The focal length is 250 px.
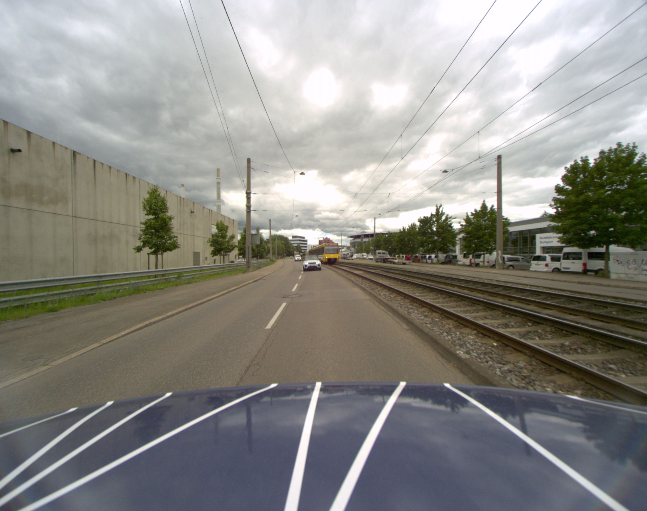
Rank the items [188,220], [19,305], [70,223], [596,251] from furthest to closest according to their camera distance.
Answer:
[188,220]
[596,251]
[70,223]
[19,305]

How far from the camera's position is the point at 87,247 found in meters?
14.2

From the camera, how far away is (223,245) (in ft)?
82.8

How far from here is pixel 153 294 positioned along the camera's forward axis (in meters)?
10.8

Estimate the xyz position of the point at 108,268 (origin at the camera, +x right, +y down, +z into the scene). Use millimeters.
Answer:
(-13732, 831, 15624)

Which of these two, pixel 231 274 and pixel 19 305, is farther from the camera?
pixel 231 274

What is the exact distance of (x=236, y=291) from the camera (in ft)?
41.4

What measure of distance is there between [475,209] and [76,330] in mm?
34551

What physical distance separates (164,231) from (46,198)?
5.14 metres

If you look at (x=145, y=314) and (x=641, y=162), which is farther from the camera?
(x=641, y=162)

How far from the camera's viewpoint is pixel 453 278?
14404 millimetres

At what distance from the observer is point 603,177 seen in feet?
57.8

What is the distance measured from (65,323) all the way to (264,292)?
23.1ft

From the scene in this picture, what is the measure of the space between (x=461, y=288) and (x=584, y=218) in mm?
13085

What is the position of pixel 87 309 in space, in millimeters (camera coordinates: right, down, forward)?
(-7544, 1732, 7812)

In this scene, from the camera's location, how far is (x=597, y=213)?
52.1 ft

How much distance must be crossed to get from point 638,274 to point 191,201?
34.1m

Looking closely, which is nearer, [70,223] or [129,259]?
[70,223]

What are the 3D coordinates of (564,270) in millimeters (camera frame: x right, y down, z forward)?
(20078, 1242, 21144)

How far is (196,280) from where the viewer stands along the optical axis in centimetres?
1552

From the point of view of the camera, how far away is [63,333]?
555 centimetres

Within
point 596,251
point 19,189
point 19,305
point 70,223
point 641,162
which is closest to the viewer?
point 19,305

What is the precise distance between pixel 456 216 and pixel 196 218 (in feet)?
123
